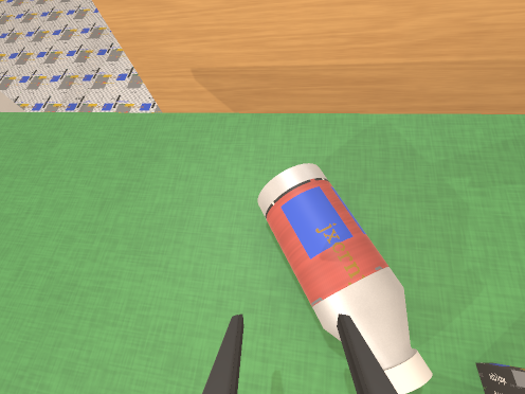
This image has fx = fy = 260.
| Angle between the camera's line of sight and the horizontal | 61° |
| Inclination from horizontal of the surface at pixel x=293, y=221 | 32° |
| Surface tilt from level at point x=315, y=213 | 0° |
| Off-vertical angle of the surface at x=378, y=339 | 57° |
